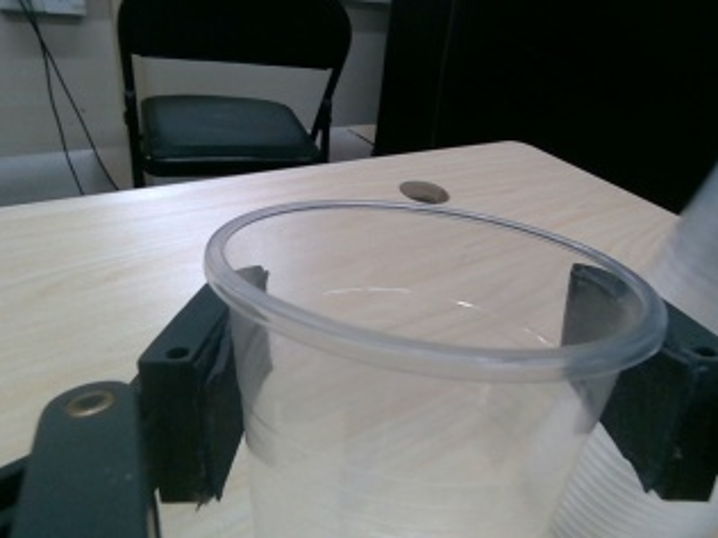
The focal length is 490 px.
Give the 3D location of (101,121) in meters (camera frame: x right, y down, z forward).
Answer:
(-0.660, -0.379, 1.269)

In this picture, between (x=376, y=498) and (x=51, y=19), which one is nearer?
(x=376, y=498)

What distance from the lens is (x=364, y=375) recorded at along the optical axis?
0.060 meters

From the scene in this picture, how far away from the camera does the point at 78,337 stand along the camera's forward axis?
0.261 meters

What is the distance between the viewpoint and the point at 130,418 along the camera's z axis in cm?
6.3

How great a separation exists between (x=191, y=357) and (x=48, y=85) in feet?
4.496

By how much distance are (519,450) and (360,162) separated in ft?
1.541

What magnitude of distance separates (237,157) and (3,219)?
2.473ft

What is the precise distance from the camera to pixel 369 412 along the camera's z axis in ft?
0.205

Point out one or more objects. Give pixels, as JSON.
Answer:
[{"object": "single clear cup", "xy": [421, 448]}]

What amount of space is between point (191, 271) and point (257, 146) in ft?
2.682

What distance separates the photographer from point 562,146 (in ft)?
3.784

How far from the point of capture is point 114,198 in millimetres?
382

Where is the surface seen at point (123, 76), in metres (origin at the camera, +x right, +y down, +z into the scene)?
(-0.451, -0.371, 0.949)

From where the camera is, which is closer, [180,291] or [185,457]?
[185,457]

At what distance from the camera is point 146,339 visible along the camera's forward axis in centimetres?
26.6

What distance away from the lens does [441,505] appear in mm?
67

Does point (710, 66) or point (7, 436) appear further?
point (710, 66)
